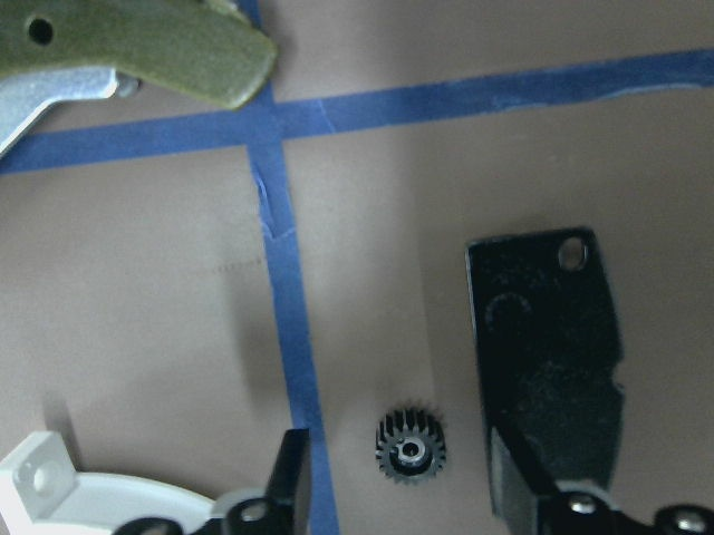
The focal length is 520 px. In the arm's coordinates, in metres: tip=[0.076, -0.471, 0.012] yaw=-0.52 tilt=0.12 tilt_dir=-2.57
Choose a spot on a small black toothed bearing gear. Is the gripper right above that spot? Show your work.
Small black toothed bearing gear: at (409, 435)
Going straight down, the gripper lands at: (399, 432)
Error right in the image ≈ 0.004 m
Error up in the image ≈ 0.000 m
Image right, in the arm's axes = (cos(yaw), sin(yaw)) = (cos(-0.52), sin(-0.52)) = (0.868, -0.497)
Image up, in the arm's axes = (-sin(yaw), cos(yaw)) = (0.497, 0.868)
Move = error right × image right + error up × image up = 0.004 × (0.868, -0.497) + 0.000 × (0.497, 0.868) = (0.003, -0.002) m
Goal = tip + move = (0.076, -0.471) + (0.003, -0.002) = (0.079, -0.473) m
Length of the move = √(0.003² + (-0.002)²) = 0.004 m
Lined up (within 0.02 m)? 0.004 < 0.02, so yes
